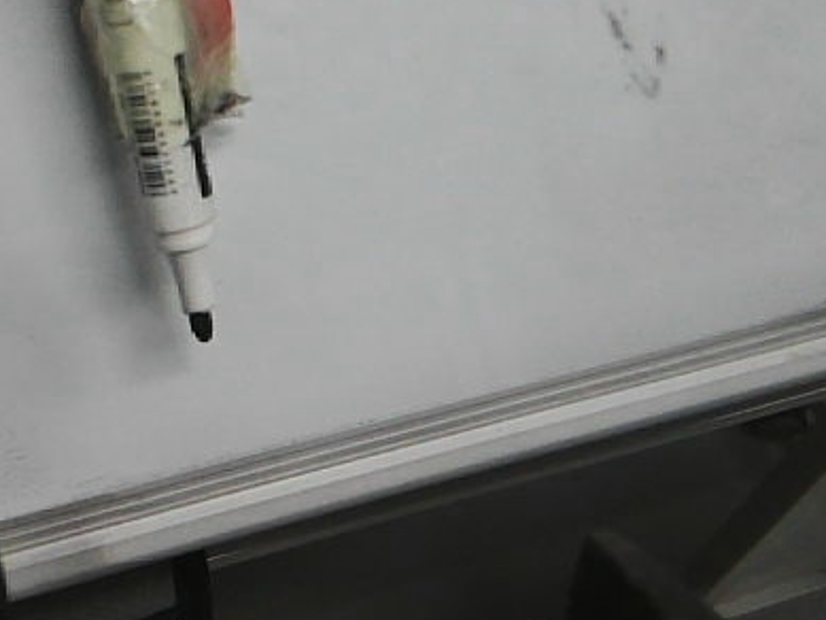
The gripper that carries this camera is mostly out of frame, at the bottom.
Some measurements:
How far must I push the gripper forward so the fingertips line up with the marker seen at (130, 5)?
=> 3.7 in.
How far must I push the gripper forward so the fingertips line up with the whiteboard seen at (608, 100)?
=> 5.8 in.
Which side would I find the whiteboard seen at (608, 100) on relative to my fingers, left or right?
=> Right.
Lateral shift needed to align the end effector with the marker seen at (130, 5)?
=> Left 1.0 in.
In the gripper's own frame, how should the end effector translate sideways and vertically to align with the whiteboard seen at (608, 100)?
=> Right 3.0 in / up 1.2 in.
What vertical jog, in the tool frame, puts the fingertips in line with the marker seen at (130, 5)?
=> Up 2.2 in.
